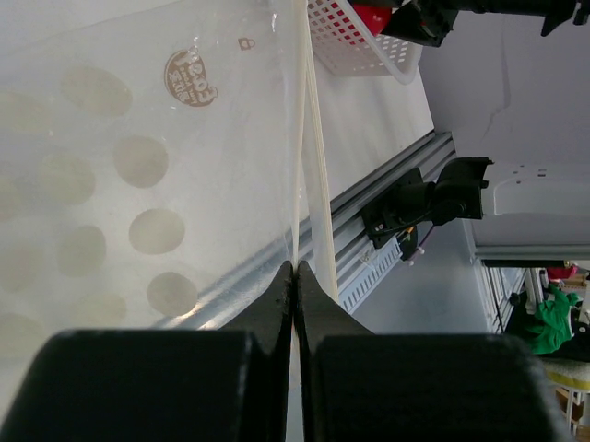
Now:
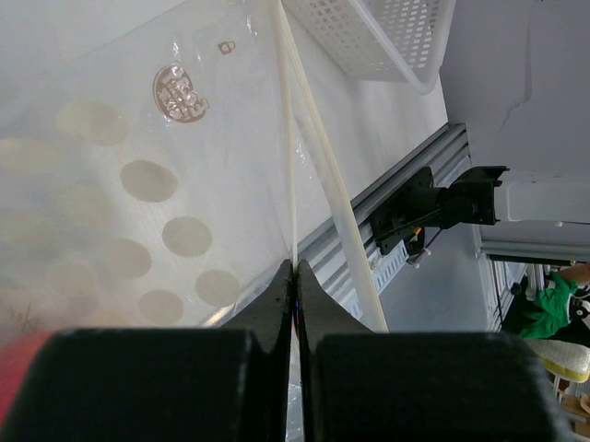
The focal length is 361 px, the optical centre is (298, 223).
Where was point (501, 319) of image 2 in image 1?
[502, 329]
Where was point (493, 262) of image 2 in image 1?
[489, 269]
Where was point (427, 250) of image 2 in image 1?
[420, 248]
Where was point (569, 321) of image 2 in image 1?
[572, 335]
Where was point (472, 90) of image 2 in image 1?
[455, 99]
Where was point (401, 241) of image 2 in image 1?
[394, 238]
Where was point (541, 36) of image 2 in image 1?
[515, 44]
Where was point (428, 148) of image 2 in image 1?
[416, 151]
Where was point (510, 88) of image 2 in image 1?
[490, 95]
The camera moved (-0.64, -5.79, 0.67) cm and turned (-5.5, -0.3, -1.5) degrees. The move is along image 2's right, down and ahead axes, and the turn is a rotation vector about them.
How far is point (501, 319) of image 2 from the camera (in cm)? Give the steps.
Match in image 1: (502, 329)
Lens distortion: small
With the camera's turn undone = (502, 329) rotated by (5.5, 0.3, 1.5) degrees = (497, 298)
Disparity in y = 298 − 319 = -21 px
Pixels from centre = 298 − 223 = 75 px
Depth = (focal length × move down − pixels from centre × move ahead) / disparity = (361 × (-5.79) − 75 × 0.67) / (-21) = (-2090.19 − 50.25) / (-21) = -2140.44 / (-21) = 101.9 cm
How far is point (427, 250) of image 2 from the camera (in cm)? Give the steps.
Match in image 1: (420, 248)
Lens distortion: small
With the camera's turn undone = (420, 248) rotated by (5.5, 0.3, 1.5) degrees = (422, 217)
Disparity in y = 217 − 250 = -33 px
Pixels from centre = 217 − 223 = -6 px
Depth = (focal length × move down − pixels from centre × move ahead) / disparity = (361 × (-5.79) − (-6) × 0.67) / (-33) = (-2090.19 − (-4.02)) / (-33) = -2086.17 / (-33) = 63.2 cm
